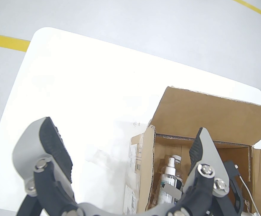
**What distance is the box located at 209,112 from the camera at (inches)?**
11 in

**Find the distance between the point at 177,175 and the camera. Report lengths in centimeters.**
42 cm

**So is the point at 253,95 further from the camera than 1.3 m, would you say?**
No

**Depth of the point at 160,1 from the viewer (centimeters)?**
156 cm

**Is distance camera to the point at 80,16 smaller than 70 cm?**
No

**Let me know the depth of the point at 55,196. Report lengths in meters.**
0.07 m

